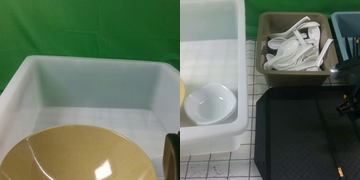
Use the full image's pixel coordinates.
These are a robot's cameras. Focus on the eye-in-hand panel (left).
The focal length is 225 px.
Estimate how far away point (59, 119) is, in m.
0.617
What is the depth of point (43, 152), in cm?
38.6
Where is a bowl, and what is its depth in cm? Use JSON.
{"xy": [75, 155], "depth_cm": 40.6}
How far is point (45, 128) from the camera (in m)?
0.572
